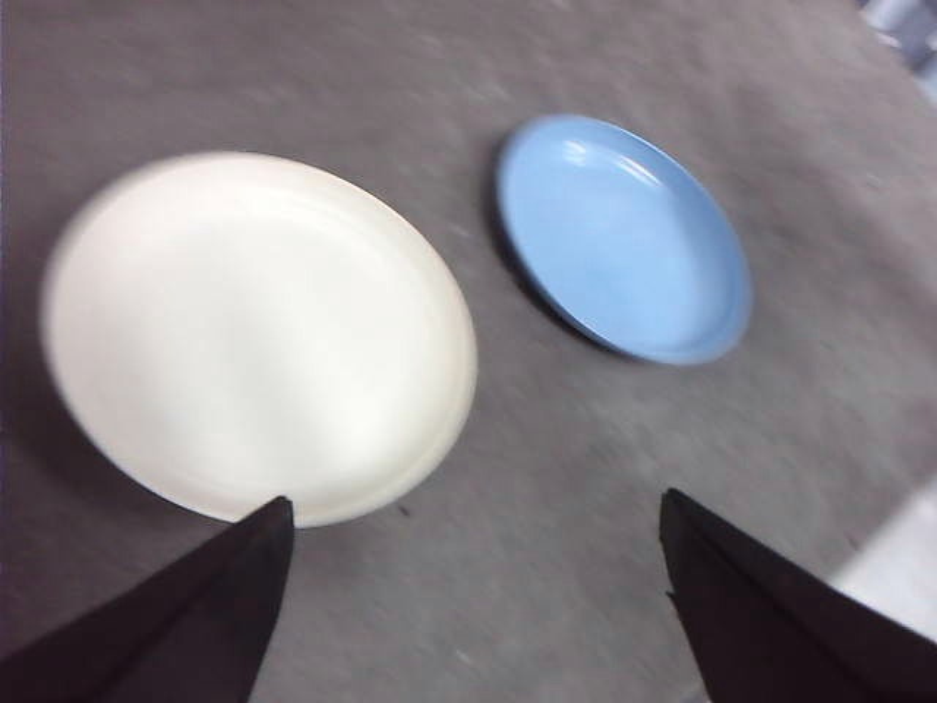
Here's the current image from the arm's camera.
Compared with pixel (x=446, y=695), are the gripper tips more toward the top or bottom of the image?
Top
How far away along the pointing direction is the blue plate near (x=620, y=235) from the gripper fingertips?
395 millimeters
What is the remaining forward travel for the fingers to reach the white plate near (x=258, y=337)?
226 millimeters
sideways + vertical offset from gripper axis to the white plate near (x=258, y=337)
Left 118 millimeters, then down 45 millimeters
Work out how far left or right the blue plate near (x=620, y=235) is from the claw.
Right 105 millimeters
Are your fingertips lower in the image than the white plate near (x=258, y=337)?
Yes
